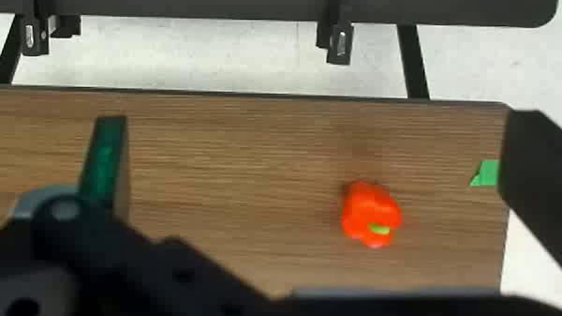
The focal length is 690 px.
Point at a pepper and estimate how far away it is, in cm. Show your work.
Location: (367, 209)
Edges: (342, 200), (398, 228)
Apparent size = √((398 − 342)² + (228 − 200)²) = 63 px
Actual size ≈ 5.4 cm
Depth = focal length × actual size / apparent size = 690 × 5.4 / 63 = 59.1 cm
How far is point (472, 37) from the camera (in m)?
1.26
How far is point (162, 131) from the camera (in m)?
0.66
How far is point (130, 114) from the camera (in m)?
0.66
